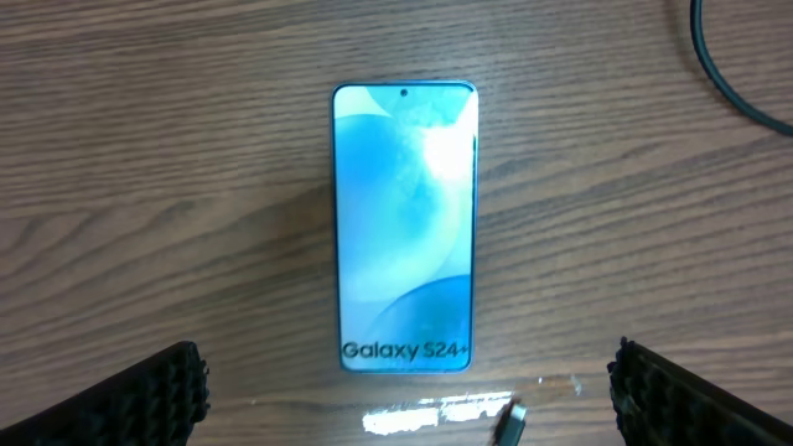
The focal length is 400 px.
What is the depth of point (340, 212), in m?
0.21
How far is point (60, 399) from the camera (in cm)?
23.8
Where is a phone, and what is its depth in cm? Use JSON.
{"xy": [403, 123], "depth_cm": 20.7}
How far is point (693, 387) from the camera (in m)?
0.07
